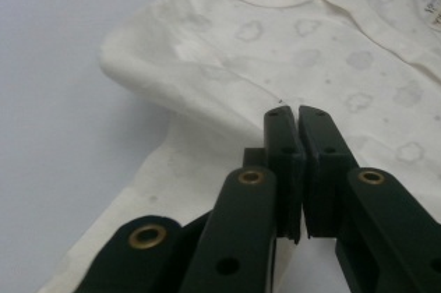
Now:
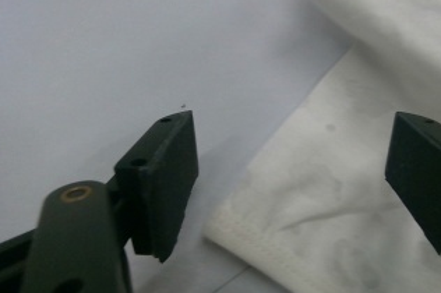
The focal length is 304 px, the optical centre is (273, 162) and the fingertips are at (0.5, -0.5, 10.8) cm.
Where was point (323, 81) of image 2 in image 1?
[148, 159]
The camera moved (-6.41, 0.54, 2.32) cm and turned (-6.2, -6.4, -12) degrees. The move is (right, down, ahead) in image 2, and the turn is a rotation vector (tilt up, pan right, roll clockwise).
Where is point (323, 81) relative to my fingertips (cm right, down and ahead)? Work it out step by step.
In image 1: (148, 159)
Lens distortion: small
Without the rotation = (148, 159) rotated by (6.2, 6.4, 12) degrees = (191, 105)
Disparity in x = 191 − 323 = -132 px
Pixels from centre = 191 − 273 = -82 px
Depth = (focal length × move right − pixels from centre × move ahead) / disparity = (304 × (-6.41) − (-82) × 2.32) / (-132) = (-1948.64 − (-190.24)) / (-132) = -1758.4 / (-132) = 13.3 cm
Right of the camera = (x − centre x) × depth / focal length = (323 − 273) × 13.3 / 304 = 2.2 cm
Down from the camera = (y − centre y) × depth / focal length = (81 − 162) × 13.3 / 304 = -3.5 cm
From the fingertips = (right, down, depth) − fingertips = (2.2, -3.5, 13.3) − (0.5, -0.5, 10.8) = (1.7, -3.0, 2.5) cm
If I closed now, would that point be between the fingertips? no
